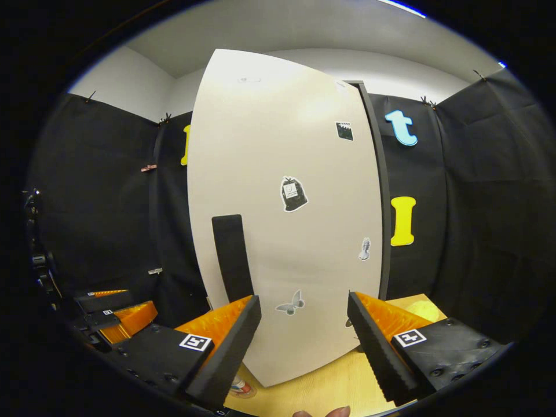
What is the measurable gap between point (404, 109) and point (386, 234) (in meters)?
0.948

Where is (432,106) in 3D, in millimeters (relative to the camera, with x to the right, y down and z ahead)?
(921, -736, 670)

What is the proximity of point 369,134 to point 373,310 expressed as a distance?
0.343 metres

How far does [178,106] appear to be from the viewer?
0.951m

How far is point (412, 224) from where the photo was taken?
2.473 feet

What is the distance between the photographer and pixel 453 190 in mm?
646

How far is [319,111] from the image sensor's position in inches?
9.64

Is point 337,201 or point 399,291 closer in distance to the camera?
point 337,201

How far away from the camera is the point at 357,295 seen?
12.1 centimetres

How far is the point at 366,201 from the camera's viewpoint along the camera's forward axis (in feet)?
0.947

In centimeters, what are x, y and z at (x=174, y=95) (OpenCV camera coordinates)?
(-78.1, -91.4, 94.6)

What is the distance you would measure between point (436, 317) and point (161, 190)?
1.428 metres

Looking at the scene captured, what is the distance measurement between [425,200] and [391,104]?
0.630 metres

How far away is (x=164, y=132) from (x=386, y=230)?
1.262 meters

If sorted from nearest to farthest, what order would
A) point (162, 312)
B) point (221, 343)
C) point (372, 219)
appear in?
point (221, 343) < point (372, 219) < point (162, 312)

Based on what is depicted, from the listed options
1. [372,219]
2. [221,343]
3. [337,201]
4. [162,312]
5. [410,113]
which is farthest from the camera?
[162,312]

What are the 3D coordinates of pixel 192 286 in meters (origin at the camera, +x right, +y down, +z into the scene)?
(-0.498, 0.494, 0.891)

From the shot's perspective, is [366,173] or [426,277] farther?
[426,277]

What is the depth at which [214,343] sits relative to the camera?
68mm

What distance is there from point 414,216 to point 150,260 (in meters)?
1.477

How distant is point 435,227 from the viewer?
72.4 cm

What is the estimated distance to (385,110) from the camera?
2.432ft
